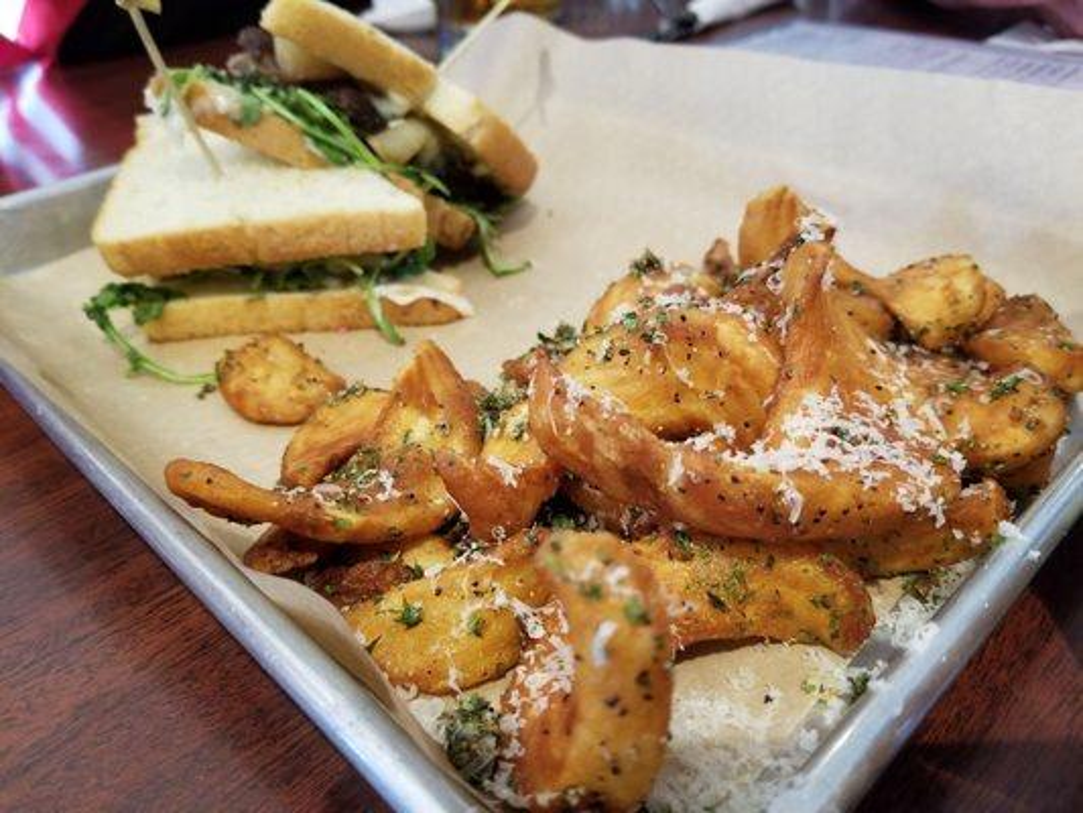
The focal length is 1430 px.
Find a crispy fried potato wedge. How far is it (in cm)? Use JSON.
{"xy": [795, 456], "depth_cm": 32.1}
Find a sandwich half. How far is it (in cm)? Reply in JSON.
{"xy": [263, 242], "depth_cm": 47.6}
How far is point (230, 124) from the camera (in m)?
0.483
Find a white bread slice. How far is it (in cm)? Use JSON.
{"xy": [242, 210], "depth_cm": 47.6}
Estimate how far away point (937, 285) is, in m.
0.388
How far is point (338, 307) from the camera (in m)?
0.480
